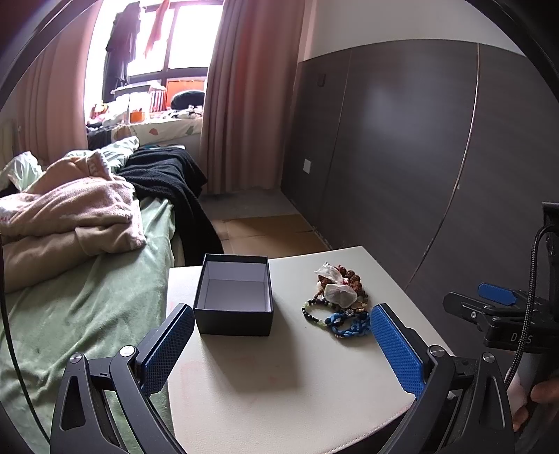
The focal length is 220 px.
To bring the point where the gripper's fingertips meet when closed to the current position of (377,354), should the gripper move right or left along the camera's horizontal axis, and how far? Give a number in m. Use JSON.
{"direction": "right", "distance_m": 0.149}

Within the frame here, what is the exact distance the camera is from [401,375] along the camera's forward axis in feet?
0.22

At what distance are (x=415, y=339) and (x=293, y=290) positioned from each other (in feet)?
1.02

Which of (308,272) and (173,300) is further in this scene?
(308,272)

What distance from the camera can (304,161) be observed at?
143.2 centimetres

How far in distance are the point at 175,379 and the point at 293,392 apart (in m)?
0.15

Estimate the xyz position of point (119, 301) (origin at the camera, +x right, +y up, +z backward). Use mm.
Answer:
(-276, -100, -280)

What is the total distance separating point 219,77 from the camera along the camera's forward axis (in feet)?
3.60

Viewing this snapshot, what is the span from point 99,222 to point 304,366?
1.601 feet

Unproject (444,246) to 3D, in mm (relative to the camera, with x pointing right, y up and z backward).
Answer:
(554, -11, -579)

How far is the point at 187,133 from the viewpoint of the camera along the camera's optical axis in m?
1.38

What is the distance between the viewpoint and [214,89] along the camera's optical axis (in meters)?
1.15

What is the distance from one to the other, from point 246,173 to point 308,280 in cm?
142.3

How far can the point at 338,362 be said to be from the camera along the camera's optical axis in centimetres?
26.4

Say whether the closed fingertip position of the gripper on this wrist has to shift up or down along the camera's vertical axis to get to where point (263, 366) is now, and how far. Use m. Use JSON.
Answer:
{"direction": "down", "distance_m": 0.129}

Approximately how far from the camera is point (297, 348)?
282 millimetres

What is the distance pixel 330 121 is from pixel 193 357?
1.28m

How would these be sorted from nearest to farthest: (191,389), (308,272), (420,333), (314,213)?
(191,389), (420,333), (308,272), (314,213)

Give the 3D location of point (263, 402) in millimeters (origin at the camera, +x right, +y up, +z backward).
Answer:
(-21, -193, -208)

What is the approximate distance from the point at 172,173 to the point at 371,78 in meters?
1.00

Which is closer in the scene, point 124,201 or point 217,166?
point 124,201

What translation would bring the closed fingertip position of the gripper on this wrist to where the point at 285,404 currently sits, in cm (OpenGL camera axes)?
(0.5, -16.2, -7.7)

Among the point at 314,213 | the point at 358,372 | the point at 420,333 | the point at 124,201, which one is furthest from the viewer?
the point at 314,213

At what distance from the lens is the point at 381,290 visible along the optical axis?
391 millimetres

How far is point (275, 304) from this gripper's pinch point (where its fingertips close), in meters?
0.23

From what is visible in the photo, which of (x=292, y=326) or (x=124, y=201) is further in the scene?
(x=124, y=201)

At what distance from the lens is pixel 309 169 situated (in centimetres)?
139.2
